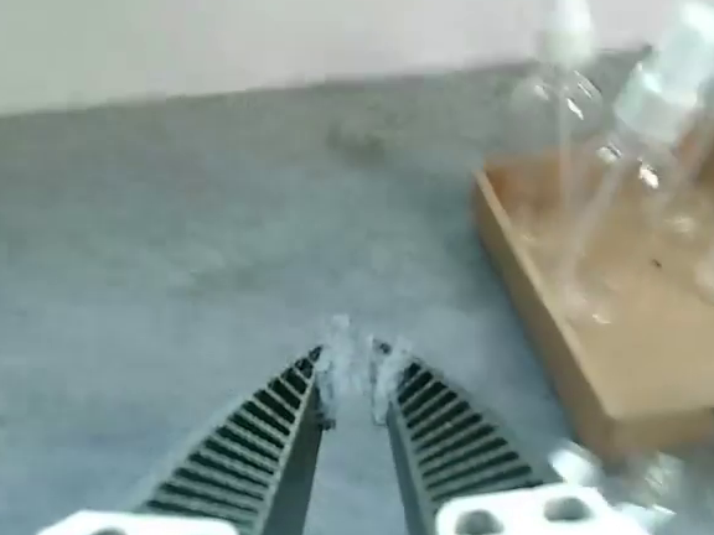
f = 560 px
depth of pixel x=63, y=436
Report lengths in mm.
270 mm

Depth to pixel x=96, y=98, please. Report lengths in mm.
456 mm

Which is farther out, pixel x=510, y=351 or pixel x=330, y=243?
pixel x=330, y=243

